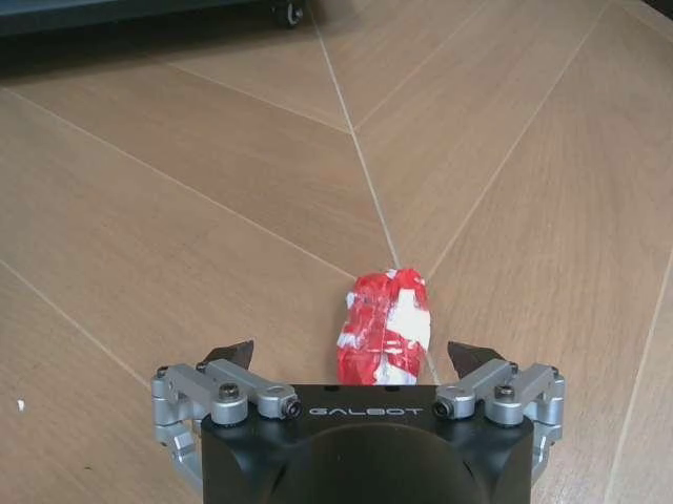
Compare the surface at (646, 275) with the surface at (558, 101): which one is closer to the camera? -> The surface at (646, 275)
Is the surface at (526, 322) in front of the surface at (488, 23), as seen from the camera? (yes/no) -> Yes
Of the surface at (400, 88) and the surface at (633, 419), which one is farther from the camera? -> The surface at (400, 88)
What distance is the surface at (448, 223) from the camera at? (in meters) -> 0.323 metres
